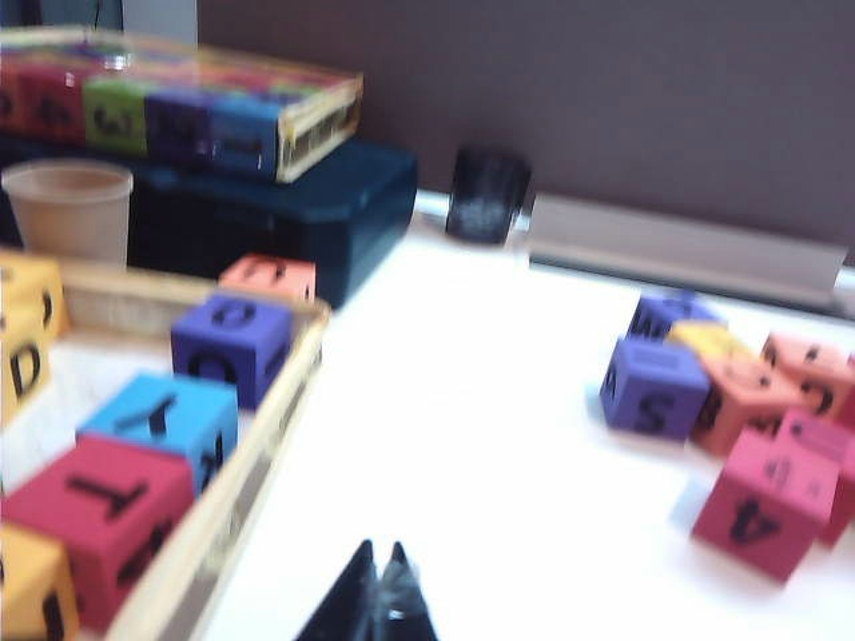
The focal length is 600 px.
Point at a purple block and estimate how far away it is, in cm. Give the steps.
Pixel: (655, 387)
Opposite edges: (605, 378), (705, 398)
Size in the image = √((705 − 605)² + (398 − 378)²) = 102 px
Actual size ≈ 6.5 cm
Distance = focal length × actual size ÷ size in the image = 600 × 6.5 ÷ 102 = 38.2 cm
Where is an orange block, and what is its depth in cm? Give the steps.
Pixel: (265, 274)
Opposite edges: (229, 269), (315, 281)
Size in the image = √((315 − 229)² + (281 − 269)²) = 87 px
Actual size ≈ 5.9 cm
Distance = focal length × actual size ÷ size in the image = 600 × 5.9 ÷ 87 = 40.7 cm
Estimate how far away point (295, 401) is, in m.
0.366
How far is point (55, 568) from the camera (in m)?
0.204
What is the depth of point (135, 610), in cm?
19.3
